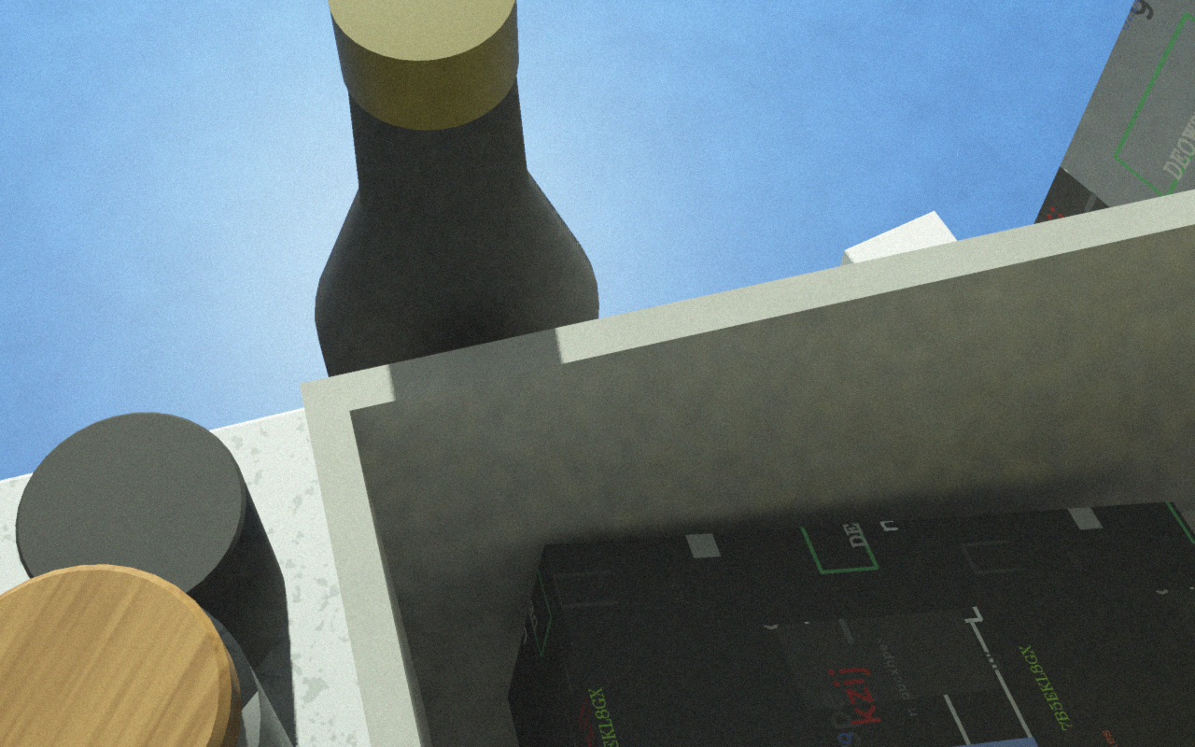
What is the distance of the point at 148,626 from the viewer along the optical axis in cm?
30.7

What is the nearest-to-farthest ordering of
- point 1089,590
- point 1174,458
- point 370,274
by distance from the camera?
1. point 370,274
2. point 1089,590
3. point 1174,458

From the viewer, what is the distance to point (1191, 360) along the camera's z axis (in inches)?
14.16

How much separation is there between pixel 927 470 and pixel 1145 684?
6.9 cm

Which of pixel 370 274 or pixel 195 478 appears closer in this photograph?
pixel 370 274

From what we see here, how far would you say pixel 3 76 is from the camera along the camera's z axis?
1.581 meters

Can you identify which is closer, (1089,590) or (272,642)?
(1089,590)

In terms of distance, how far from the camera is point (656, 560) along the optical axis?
0.349m

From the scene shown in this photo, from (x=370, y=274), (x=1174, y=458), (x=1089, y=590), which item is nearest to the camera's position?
(x=370, y=274)

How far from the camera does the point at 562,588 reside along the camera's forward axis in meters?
0.338

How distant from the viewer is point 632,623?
0.334 meters

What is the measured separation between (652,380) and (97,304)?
1.245 m

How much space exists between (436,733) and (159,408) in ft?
3.406

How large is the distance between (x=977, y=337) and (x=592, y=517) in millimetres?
93

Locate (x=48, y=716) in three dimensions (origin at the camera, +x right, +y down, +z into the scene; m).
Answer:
(-0.105, 0.066, 0.298)

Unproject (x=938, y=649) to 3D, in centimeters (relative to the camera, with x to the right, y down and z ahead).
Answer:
(7.6, 6.1, 34.5)

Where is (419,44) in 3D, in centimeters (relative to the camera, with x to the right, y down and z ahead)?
(-2.8, -5.1, 24.1)

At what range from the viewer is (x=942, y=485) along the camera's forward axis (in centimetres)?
38.6

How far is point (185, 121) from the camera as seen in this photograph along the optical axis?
1.556m

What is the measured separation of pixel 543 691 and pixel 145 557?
0.104 m

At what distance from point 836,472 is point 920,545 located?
0.093ft

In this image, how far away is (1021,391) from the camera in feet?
1.146
